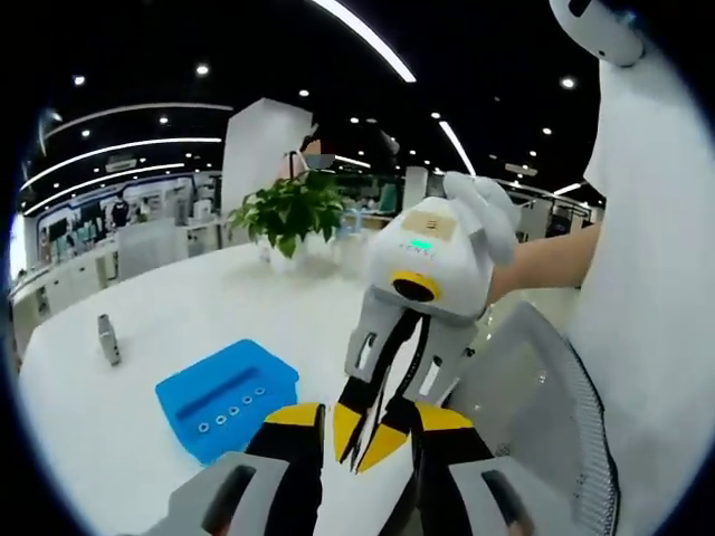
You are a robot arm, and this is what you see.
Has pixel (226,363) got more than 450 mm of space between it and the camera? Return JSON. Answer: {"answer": false}
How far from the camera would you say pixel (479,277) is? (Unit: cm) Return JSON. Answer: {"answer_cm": 10.8}
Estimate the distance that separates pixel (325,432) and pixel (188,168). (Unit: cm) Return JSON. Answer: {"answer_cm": 522.0}
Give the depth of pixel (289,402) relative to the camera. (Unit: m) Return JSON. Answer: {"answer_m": 0.260}
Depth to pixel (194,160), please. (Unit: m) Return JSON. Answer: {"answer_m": 3.128}
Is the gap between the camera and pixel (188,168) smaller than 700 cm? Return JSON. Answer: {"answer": true}
